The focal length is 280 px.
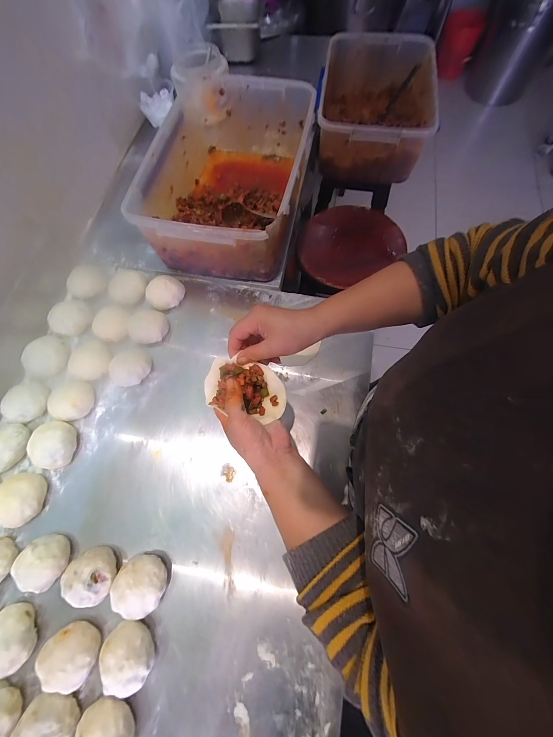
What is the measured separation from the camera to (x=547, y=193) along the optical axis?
796 millimetres

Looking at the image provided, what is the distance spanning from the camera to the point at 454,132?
68.8 cm

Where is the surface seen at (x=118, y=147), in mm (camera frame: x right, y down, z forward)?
(-416, -582, 748)

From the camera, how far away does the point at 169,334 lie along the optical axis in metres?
0.612

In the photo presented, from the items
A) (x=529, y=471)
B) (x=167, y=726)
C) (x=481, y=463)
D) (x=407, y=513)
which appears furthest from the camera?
(x=167, y=726)

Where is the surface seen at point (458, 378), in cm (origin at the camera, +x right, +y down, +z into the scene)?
(13.2, 0.8, 20.6)

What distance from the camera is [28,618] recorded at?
418 millimetres

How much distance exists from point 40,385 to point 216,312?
1.235 ft

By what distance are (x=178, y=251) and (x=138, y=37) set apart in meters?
0.628

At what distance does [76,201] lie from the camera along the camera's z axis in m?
0.691

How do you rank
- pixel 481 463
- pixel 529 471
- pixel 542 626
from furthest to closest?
pixel 481 463 → pixel 529 471 → pixel 542 626

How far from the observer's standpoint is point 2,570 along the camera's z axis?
1.432 feet

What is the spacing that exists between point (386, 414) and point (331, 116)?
1.162m

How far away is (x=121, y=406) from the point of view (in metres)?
0.545

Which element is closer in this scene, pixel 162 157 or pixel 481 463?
pixel 481 463

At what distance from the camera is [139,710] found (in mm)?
390

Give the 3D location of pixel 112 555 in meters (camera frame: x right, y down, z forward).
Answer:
(-0.254, 0.290, 0.441)

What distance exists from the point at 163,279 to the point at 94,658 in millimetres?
622

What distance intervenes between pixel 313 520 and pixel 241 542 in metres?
0.230

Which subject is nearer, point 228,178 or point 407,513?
point 407,513

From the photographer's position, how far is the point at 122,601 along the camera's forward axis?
39.9cm

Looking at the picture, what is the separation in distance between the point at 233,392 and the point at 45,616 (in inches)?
18.75

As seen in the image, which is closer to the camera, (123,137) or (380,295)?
(380,295)
